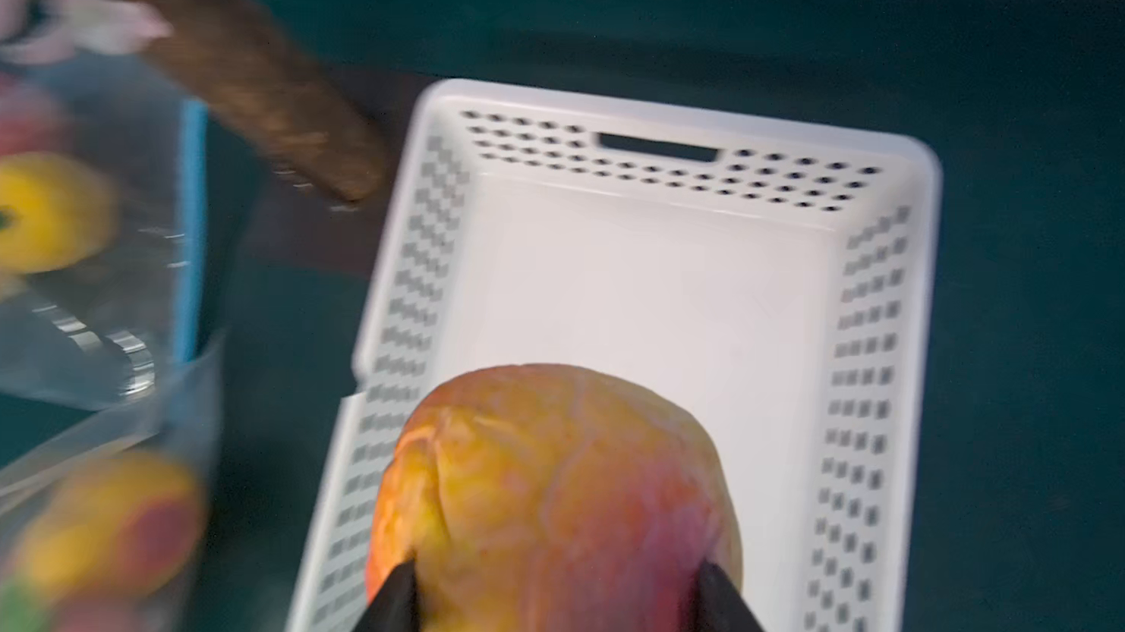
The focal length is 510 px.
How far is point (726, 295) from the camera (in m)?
0.30
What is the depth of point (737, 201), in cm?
29.7
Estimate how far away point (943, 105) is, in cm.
30.9
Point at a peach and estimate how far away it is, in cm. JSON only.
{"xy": [553, 503], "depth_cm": 8.3}
